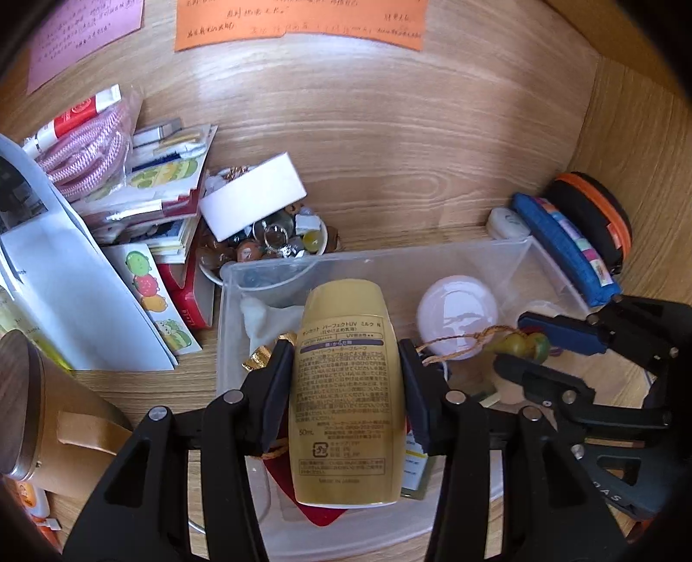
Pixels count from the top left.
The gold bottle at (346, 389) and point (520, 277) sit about 220 millimetres from each other.
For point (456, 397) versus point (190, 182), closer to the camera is point (456, 397).
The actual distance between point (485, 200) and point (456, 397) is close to 324 millimetres.
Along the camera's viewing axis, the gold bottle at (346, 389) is 90 millimetres out.
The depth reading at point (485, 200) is 318 millimetres.
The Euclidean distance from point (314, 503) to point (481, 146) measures 346 millimetres.
